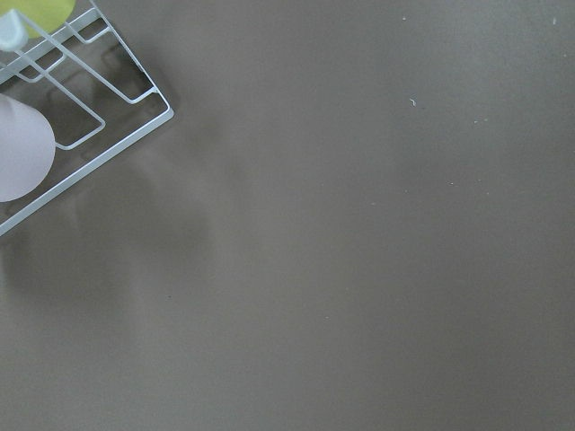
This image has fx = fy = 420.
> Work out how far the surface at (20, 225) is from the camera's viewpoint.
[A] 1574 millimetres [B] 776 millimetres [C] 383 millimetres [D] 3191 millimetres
C
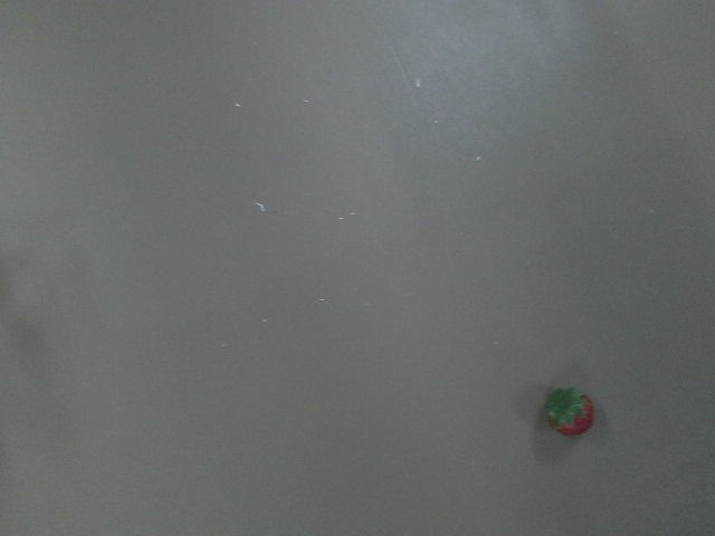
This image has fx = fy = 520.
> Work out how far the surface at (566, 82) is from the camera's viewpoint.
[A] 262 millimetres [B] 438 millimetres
B
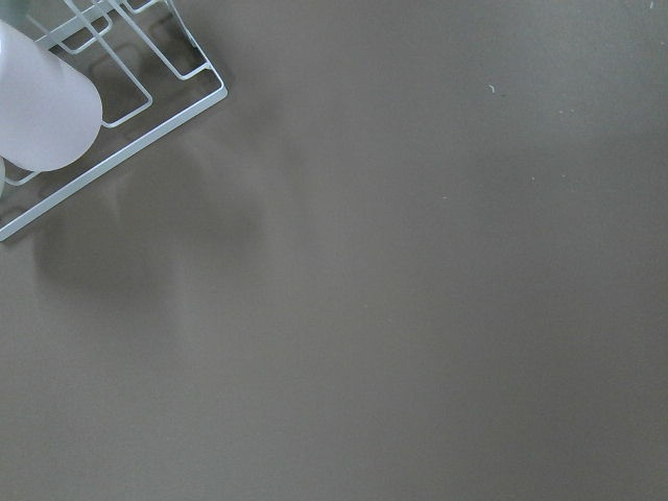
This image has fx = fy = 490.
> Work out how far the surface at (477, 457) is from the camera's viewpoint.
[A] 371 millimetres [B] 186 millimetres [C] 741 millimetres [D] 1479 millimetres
A
